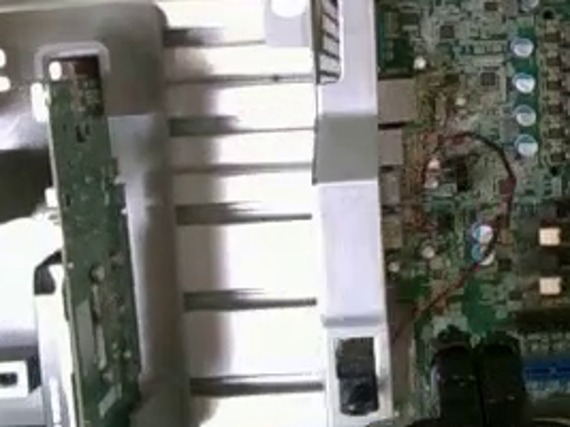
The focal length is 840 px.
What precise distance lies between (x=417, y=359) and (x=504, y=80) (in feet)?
0.414

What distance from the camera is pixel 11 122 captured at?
15.27 inches

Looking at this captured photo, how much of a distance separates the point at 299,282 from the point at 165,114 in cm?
9.7

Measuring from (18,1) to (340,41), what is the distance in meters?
0.220

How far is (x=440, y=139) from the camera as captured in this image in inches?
13.91

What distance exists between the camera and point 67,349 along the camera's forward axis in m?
0.320

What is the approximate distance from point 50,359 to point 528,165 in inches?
7.93

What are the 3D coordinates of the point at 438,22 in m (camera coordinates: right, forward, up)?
(0.065, 0.347, 0.081)

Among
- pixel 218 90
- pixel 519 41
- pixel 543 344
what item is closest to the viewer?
pixel 519 41

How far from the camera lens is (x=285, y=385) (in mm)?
397

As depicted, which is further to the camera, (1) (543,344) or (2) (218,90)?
(2) (218,90)

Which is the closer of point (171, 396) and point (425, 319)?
point (425, 319)

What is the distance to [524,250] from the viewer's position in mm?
354

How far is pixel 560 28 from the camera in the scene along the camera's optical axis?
0.337m

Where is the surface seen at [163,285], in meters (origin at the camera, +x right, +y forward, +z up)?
(-0.053, 0.395, -0.031)

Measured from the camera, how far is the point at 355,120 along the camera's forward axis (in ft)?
0.728

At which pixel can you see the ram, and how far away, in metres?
(95, 270), 0.335 metres

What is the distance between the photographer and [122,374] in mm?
366
